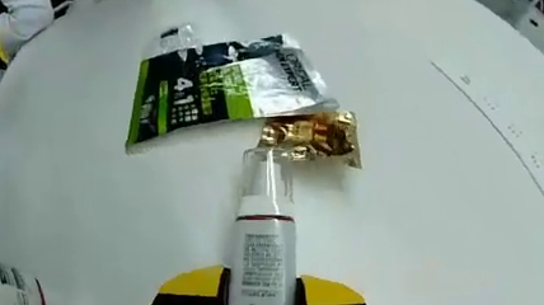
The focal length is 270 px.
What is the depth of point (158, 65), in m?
0.238
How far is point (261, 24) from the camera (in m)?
0.290
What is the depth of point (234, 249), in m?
0.109
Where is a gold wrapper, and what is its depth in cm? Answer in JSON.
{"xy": [324, 134], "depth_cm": 17.5}
